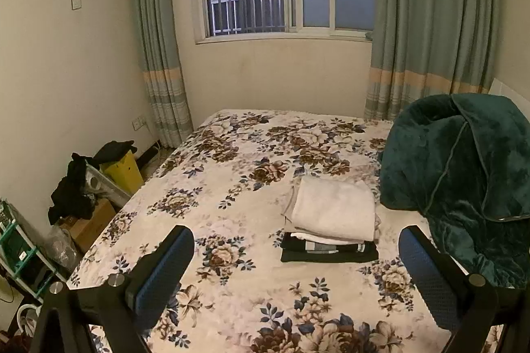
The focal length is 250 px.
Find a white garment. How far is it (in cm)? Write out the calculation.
Position in the image: (334, 210)
Edge pixels: (292, 206), (374, 216)
Apparent size = sqrt((374 - 292)**2 + (216 - 206)**2) = 83 px
Real size ~ 26.1 cm
Distance from the camera = focal length * real size / apparent size = 250 * 26.1 / 83 = 78.6 cm
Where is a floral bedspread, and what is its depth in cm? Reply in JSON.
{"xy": [251, 327], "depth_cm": 48.6}
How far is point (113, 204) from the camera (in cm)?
120.8
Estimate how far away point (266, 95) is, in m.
1.957
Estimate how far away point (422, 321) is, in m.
0.469
